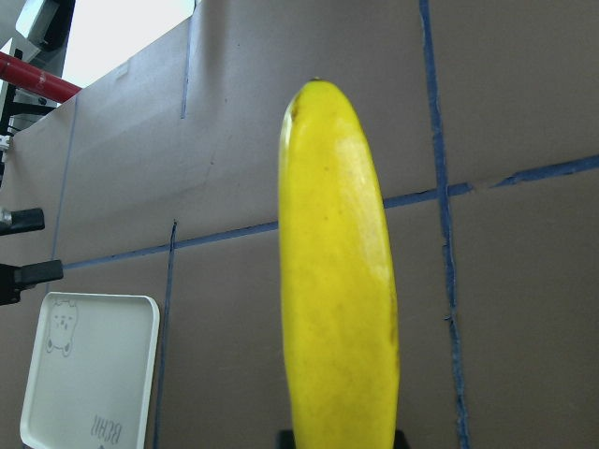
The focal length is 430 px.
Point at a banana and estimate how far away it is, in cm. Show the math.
Pixel: (338, 282)
Edge pixels: (280, 268), (391, 262)
Apparent size = √((391 - 280)² + (268 - 262)²) = 111 px
Real size ≈ 3.3 cm
Distance from the camera = focal length · real size / apparent size = 430 · 3.3 / 111 = 12.8 cm
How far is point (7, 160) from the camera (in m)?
1.191
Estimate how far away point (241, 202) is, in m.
0.556
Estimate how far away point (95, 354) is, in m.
0.690
